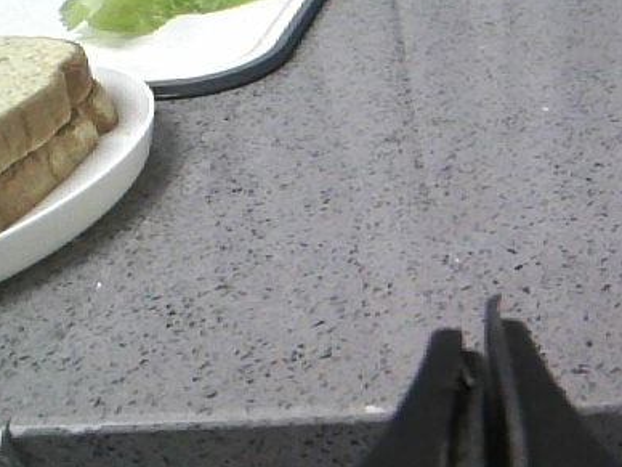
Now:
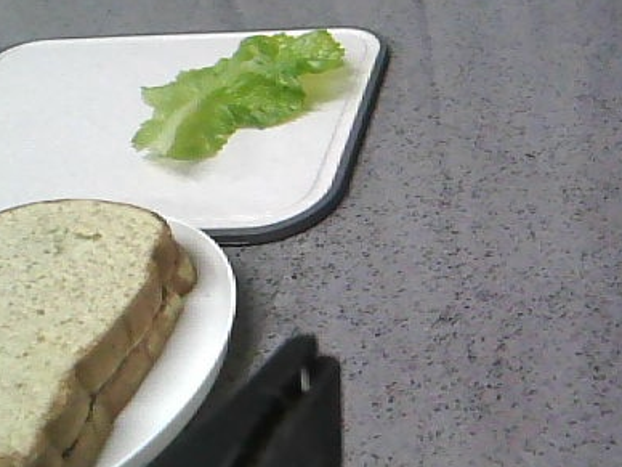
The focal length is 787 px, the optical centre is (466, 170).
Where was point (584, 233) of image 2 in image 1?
[545, 72]
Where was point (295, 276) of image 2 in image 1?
[228, 118]
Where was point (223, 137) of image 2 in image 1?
[161, 19]
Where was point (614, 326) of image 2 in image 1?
[577, 135]
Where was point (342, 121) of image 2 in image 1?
[290, 4]
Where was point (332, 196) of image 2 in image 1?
[274, 54]
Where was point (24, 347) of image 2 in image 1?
out of view
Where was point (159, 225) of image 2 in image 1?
[72, 48]
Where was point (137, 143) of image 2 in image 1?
[67, 22]
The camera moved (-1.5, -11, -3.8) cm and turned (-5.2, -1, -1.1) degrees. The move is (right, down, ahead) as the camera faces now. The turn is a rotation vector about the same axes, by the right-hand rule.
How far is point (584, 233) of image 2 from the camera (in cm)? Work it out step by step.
Same point in image 1: (545, 72)
Lens distortion: small
Corrected for the turn = (545, 72) rotated by (5.2, 1, 1.1) degrees = (563, 0)
Disparity in y = 0 - 233 = -233 px
Pixels from centre = 0 - 170 = -170 px
Depth = (focal length × move down - pixels from centre × move ahead) / disparity = (787 × (-11) - (-170) × (-3.8)) / (-233) = (-8657 - 646) / (-233) = -9303 / (-233) = 39.9 cm
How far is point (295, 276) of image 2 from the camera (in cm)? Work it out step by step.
Same point in image 1: (228, 118)
Lens distortion: small
Corrected for the turn = (228, 118) rotated by (5.2, 1, 1.1) degrees = (242, 42)
Disparity in y = 42 - 276 = -234 px
Pixels from centre = 42 - 170 = -128 px
Depth = (focal length × move down - pixels from centre × move ahead) / disparity = (787 × (-11) - (-128) × (-3.8)) / (-234) = (-8657 - 486.4) / (-234) = -9143.4 / (-234) = 39.1 cm
